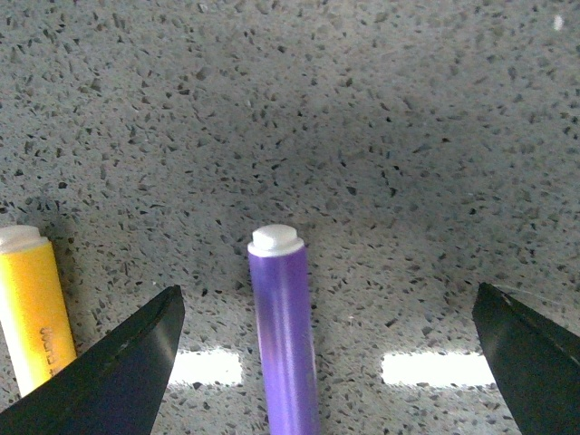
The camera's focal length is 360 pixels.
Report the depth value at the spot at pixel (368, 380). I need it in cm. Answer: In camera coordinates, the spot at pixel (368, 380) has a depth of 11.3 cm.
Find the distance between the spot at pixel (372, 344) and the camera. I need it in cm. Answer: From where the picture was taken, the spot at pixel (372, 344) is about 11.1 cm away.
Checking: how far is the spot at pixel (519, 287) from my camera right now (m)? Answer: The spot at pixel (519, 287) lies at roughly 0.105 m from the camera.
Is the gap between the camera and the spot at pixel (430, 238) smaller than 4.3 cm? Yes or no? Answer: No
